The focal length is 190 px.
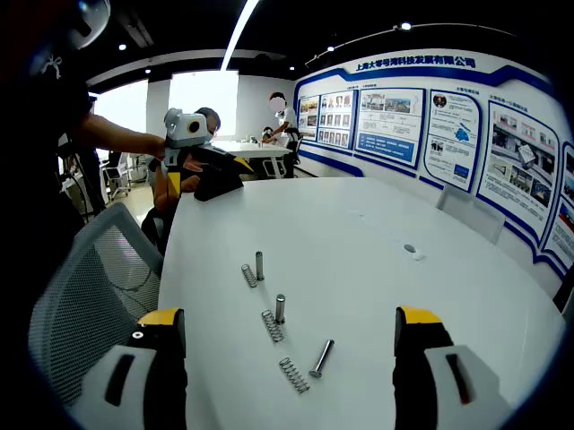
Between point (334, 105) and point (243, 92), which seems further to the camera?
point (243, 92)

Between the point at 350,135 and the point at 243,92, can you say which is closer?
the point at 350,135

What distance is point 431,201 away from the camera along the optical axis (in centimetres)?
174.1

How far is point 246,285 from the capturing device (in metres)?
0.313

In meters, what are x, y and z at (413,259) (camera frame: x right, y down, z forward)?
(0.316, 0.097, 0.404)

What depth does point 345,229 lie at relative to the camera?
1.708ft

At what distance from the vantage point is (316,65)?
305.7cm

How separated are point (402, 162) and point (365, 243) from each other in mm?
2149

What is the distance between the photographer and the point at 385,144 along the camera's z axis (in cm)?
220.8

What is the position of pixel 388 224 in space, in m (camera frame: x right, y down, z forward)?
(0.331, 0.010, 0.576)

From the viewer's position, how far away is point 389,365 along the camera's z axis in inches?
7.00

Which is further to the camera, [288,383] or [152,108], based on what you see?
[152,108]

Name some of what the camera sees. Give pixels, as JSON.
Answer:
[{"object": "mesh chair", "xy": [81, 304]}]

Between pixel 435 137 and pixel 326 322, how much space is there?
227.6cm

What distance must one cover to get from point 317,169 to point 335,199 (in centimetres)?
333.5

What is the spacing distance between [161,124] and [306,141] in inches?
135.86

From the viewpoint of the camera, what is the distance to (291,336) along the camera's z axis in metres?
0.230

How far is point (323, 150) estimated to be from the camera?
11.720 feet
